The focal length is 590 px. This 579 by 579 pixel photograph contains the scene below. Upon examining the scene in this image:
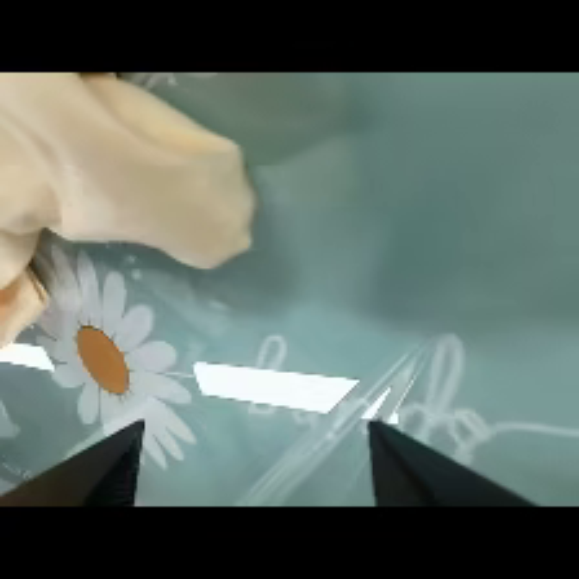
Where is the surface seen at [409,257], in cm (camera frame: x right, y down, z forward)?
(4.5, -1.9, 17.0)

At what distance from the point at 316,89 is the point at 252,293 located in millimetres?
77

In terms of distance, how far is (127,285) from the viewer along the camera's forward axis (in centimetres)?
26.3

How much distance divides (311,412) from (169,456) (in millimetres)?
110

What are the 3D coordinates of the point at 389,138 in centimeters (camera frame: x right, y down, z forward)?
(3.7, -4.9, 15.8)

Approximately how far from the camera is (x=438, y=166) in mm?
152

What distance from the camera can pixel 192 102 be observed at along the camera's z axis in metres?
0.197

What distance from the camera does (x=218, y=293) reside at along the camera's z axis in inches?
9.00

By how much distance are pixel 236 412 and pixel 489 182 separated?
5.75 inches

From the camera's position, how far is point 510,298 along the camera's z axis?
15.7 centimetres

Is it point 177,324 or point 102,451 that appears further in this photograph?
point 177,324

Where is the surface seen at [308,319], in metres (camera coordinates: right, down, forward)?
(0.020, -0.001, 0.205)

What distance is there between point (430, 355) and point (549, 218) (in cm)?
5.5

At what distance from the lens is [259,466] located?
261 mm

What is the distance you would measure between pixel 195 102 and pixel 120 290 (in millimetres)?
101

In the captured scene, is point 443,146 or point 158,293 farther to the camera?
point 158,293

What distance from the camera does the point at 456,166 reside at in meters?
0.149

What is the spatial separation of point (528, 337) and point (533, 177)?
44 millimetres

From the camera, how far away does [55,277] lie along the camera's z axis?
0.298 m

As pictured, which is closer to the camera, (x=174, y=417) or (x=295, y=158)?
(x=295, y=158)

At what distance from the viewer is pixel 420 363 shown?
0.184 m
